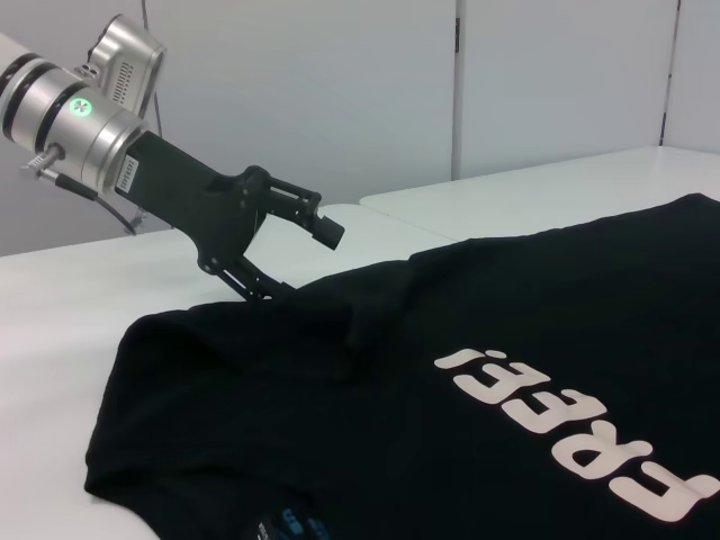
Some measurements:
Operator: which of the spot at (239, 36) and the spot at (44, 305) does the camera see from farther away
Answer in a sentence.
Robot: It's the spot at (239, 36).
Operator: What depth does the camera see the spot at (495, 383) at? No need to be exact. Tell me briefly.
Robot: Maybe 0.41 m.
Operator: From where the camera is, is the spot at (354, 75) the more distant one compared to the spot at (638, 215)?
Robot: Yes
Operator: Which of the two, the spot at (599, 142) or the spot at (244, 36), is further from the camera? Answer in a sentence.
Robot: It would be the spot at (599, 142).
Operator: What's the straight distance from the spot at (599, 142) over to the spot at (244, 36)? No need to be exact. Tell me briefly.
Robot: Roughly 0.58 m in a straight line.
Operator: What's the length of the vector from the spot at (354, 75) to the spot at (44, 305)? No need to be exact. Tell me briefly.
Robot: Looks like 0.51 m.
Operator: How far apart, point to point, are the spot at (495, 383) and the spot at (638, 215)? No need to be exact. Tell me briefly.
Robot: roughly 0.42 m
